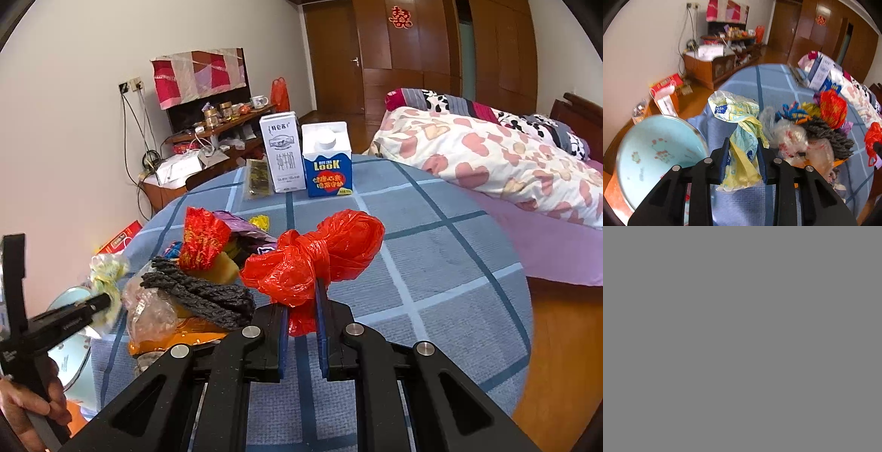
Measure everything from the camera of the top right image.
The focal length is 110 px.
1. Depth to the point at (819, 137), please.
12.0 cm
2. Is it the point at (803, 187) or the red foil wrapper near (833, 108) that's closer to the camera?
The point at (803, 187)
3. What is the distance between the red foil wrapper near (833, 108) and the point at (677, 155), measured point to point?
41.9 cm
